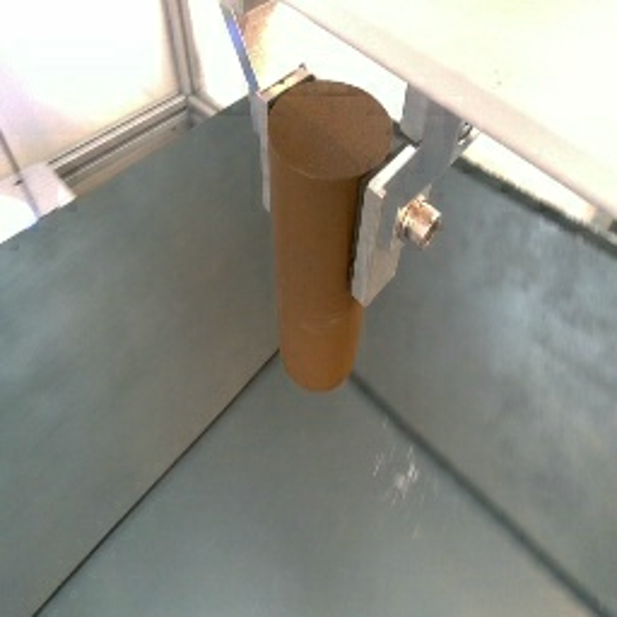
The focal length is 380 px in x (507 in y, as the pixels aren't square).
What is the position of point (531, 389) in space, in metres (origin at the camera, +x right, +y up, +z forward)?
(0.214, -0.054, 0.347)

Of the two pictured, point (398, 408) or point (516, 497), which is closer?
point (516, 497)

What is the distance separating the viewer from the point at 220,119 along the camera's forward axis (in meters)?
0.414

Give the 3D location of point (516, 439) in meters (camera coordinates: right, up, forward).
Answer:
(0.202, -0.090, 0.350)

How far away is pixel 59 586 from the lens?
32.6 centimetres

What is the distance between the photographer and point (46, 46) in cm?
64.8

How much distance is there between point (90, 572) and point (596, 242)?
1.671 ft

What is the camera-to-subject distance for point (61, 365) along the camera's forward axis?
0.326 m

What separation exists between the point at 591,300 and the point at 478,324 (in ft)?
0.306

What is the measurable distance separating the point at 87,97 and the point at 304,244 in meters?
0.783

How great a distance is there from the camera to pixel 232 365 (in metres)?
0.419

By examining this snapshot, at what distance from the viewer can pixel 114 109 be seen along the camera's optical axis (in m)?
0.770

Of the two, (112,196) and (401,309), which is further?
(401,309)

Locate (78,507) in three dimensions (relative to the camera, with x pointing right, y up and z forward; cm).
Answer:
(-19.9, -13.1, 33.3)

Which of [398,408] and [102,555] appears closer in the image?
[102,555]

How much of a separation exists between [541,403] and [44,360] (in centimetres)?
44.1

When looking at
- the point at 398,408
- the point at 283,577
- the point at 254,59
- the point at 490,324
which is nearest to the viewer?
the point at 254,59

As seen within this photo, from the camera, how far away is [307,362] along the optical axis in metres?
0.175

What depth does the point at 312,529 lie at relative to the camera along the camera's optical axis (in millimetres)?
356

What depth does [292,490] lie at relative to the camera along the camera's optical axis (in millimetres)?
374

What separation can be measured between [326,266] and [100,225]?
29.0 cm

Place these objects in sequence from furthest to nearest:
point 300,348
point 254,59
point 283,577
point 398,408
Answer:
point 398,408 > point 283,577 > point 300,348 > point 254,59

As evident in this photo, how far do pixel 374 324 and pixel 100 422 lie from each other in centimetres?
28.5
